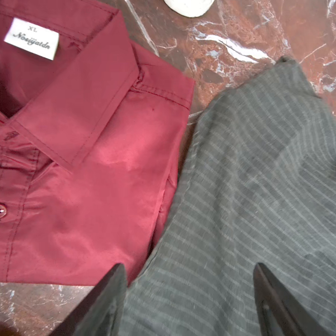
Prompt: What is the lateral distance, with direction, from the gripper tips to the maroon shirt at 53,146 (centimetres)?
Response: 10.9 cm left to line up with the maroon shirt at 53,146.

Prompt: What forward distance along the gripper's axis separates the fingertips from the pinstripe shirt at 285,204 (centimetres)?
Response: 15.0 cm or so.

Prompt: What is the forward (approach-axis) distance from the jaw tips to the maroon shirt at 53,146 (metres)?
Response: 0.085 m.

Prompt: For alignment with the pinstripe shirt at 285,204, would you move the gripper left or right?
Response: Right, no doubt.

